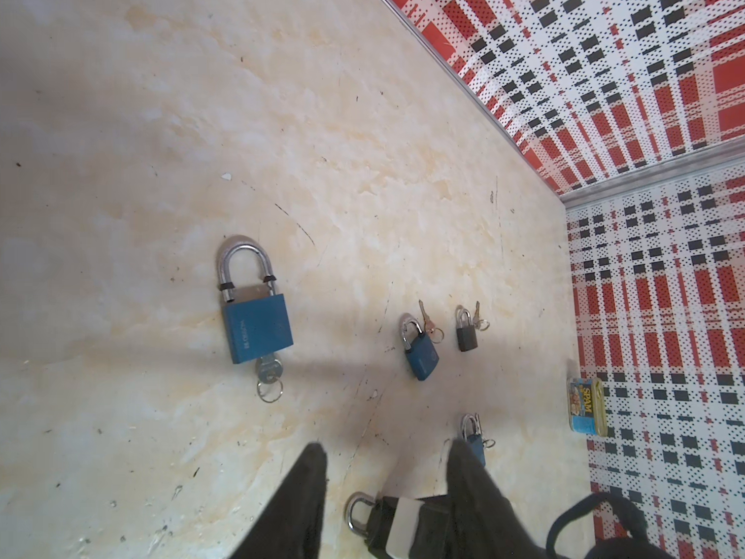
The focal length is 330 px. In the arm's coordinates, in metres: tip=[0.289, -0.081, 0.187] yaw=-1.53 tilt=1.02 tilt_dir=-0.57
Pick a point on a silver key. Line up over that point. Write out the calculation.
Silver key: pixel (267, 371)
Spot straight below the gripper: (194, 421)
Gap right in the picture ≈ 0.042 m
Gap up in the picture ≈ 0.030 m
Picture right, in the arm's axes = (cos(yaw), sin(yaw)) = (cos(-1.53), sin(-1.53)) = (0.041, -0.999)
Picture up, in the arm's axes = (-sin(yaw), cos(yaw)) = (0.999, 0.041)
Move = gap right × picture right + gap up × picture up = 0.042 × (0.041, -0.999) + 0.030 × (0.999, 0.041) = (0.032, -0.041) m
Goal = tip + move = (0.289, -0.081) + (0.032, -0.041) = (0.321, -0.122) m
Length of the move = √(0.032² + (-0.041)²) = 0.052 m
Lined up to begin with (within 0.02 m)? 0.052 ≥ 0.02, so no
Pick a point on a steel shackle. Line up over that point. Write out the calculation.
Steel shackle: pixel (225, 265)
Spot straight below the gripper: (194, 421)
Gap right in the picture ≈ 0.003 m
Gap up in the picture ≈ 0.099 m
Picture right, in the arm's axes = (cos(yaw), sin(yaw)) = (cos(-1.53), sin(-1.53)) = (0.041, -0.999)
Picture up, in the arm's axes = (-sin(yaw), cos(yaw)) = (0.999, 0.041)
Move = gap right × picture right + gap up × picture up = 0.003 × (0.041, -0.999) + 0.099 × (0.999, 0.041) = (0.099, 0.001) m
Goal = tip + move = (0.289, -0.081) + (0.099, 0.001) = (0.388, -0.080) m
Length of the move = √(0.099² + 0.001²) = 0.099 m
Lined up to begin with (within 0.02 m)? 0.099 ≥ 0.02, so no
